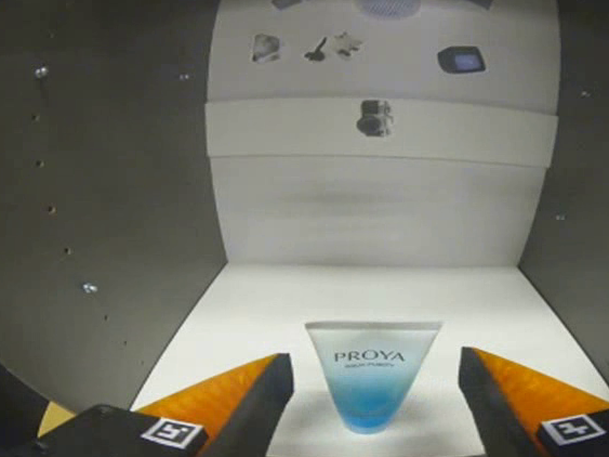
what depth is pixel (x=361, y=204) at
380 mm.
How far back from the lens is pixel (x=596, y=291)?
218 mm.
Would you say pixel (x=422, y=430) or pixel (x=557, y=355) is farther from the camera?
Pixel (x=557, y=355).
